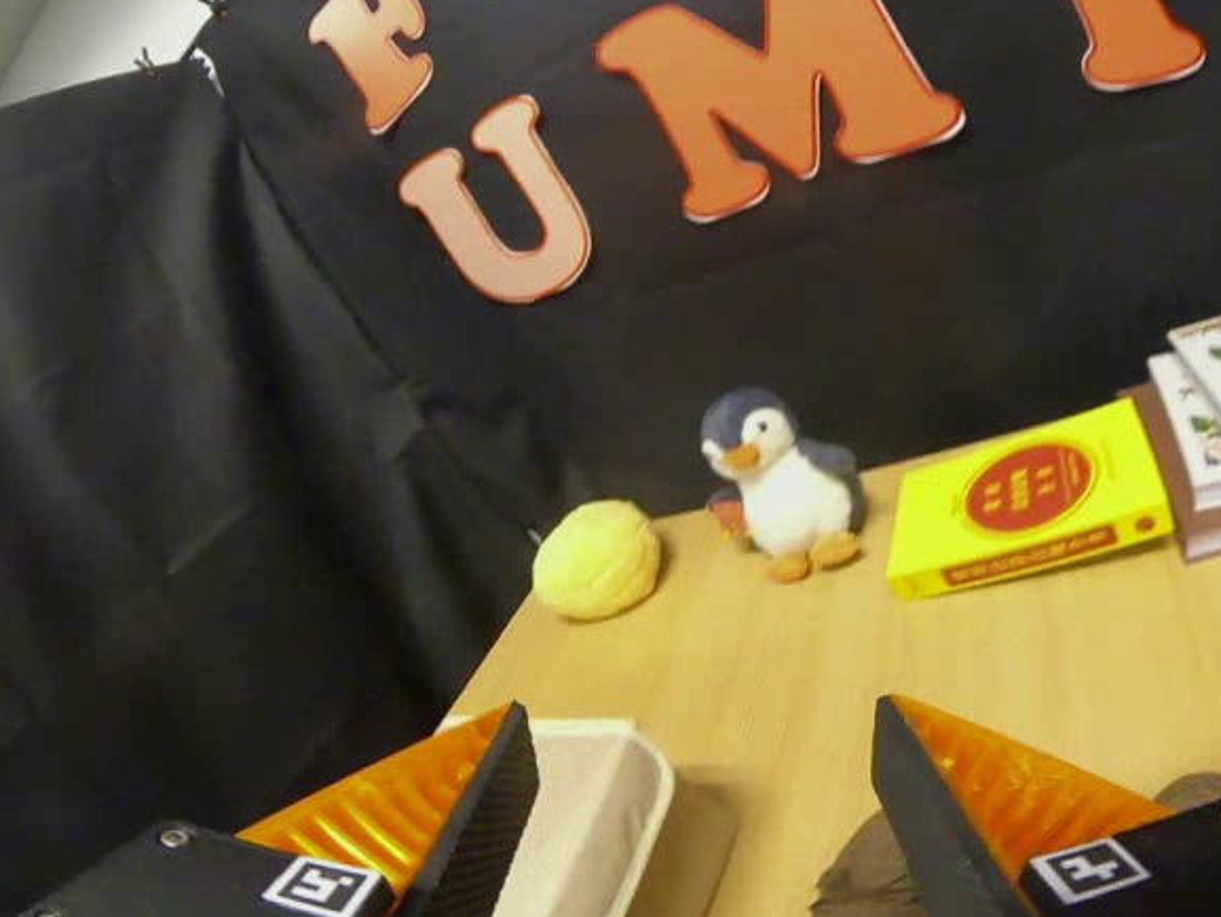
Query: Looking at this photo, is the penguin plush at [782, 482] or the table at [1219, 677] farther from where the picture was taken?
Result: the penguin plush
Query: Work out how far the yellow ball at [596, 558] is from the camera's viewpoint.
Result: 32.0 inches
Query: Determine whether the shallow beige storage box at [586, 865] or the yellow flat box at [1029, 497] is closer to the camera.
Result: the shallow beige storage box
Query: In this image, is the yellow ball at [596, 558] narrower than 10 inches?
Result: yep
